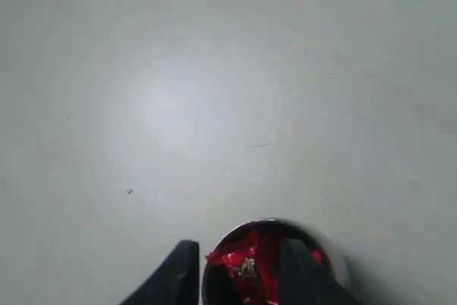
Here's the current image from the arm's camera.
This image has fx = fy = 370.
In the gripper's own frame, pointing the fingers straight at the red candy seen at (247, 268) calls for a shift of 0.4 cm right and 4.1 cm down.
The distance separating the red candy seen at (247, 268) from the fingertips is 7.0 cm.
